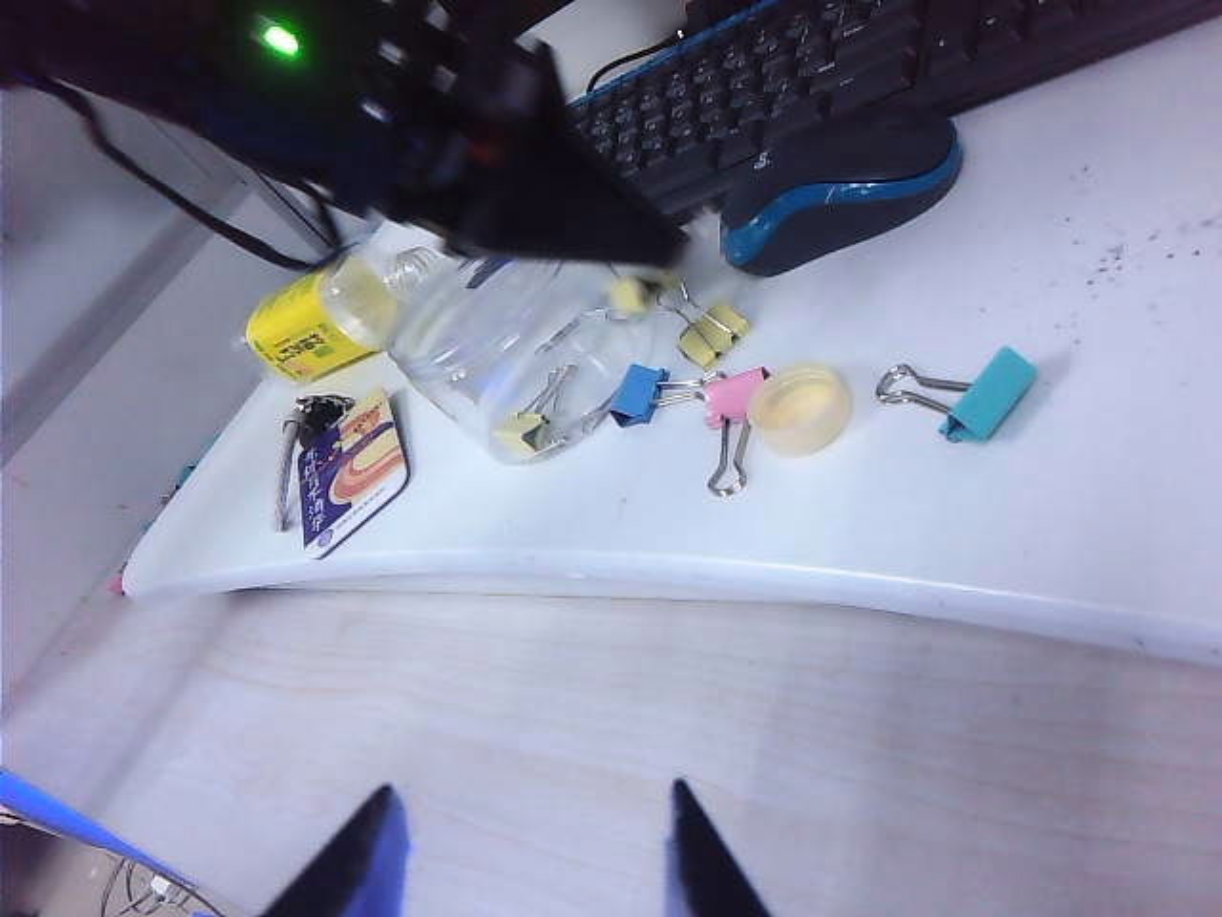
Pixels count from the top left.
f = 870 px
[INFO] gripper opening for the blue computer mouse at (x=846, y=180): 5 centimetres
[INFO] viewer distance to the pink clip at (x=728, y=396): 31 centimetres
